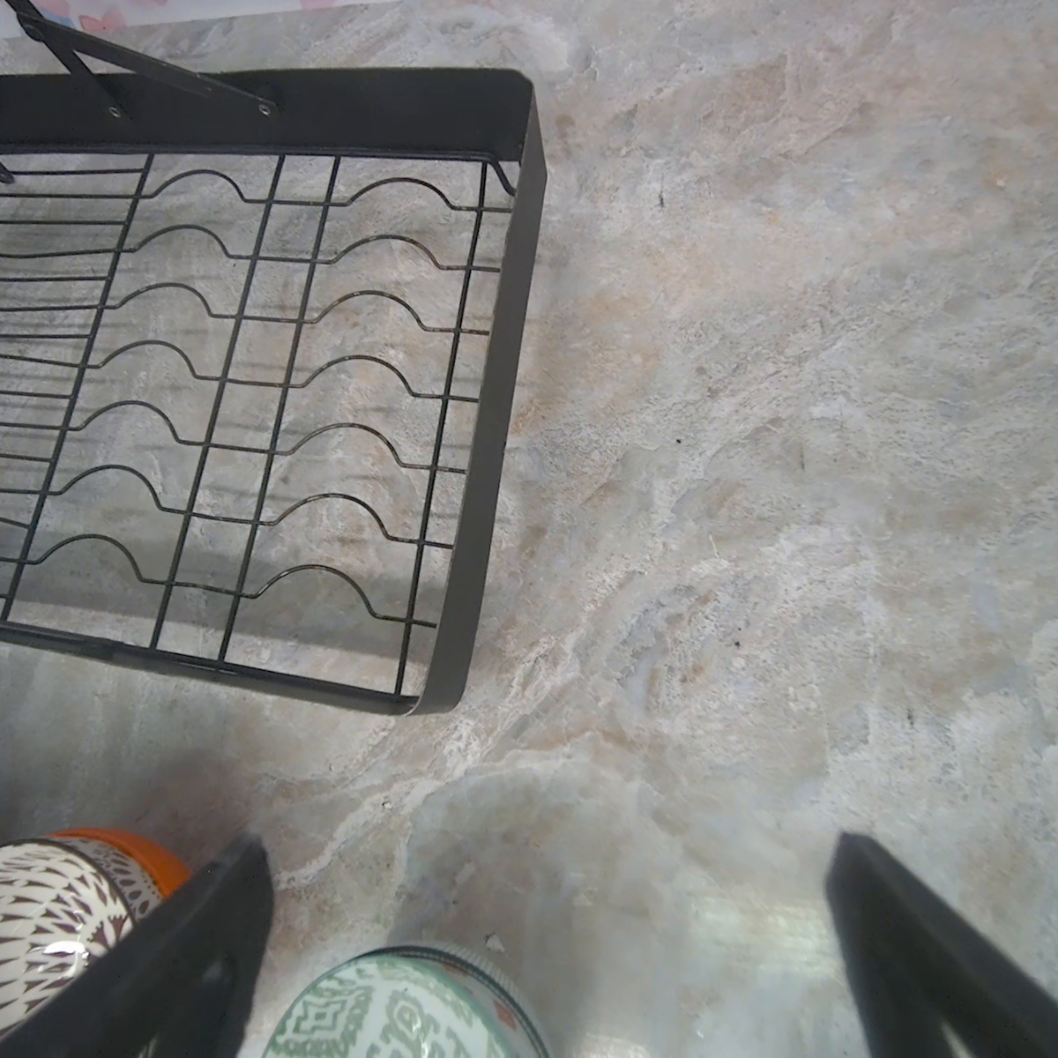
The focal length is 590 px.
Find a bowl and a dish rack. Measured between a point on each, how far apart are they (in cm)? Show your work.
Bowl: pixel (412, 997), depth ≈ 20.1 cm
Dish rack: pixel (141, 317), depth ≈ 35.8 cm
Difference across the image ≈ 33.5 cm
Depth difference = 35.8 - 20.1 = 15.7 cm
Total distance = sqrt(difference across the image^2 + depth difference^2) = sqrt(33.5^2 + 15.7^2) = 37.0 cm
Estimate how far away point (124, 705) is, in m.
0.312
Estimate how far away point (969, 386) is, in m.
0.291
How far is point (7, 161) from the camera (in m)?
0.407
